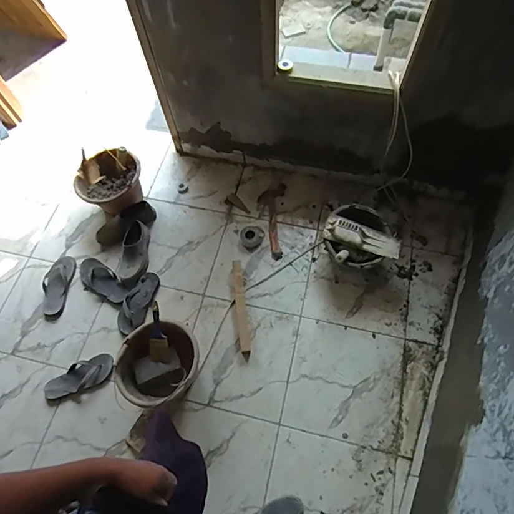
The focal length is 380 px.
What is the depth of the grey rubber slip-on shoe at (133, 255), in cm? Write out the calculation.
Edges: (142, 223), (127, 289)
True size across the line of sight ≈ 28.2 cm
Apparent size = √((142 - 127)² + (289 - 223)²) = 68 px
Distance = focal length × true size / apparent size = 380 × 28.2 / 68 = 157.6 cm
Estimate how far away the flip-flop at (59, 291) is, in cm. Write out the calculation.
Edges: (66, 255), (46, 318)
True size across the line of sight ≈ 27.1 cm
Apparent size = √((66 - 46)² + (318 - 255)²) = 66 px
Distance = focal length × true size / apparent size = 380 × 27.1 / 66 = 156.0 cm
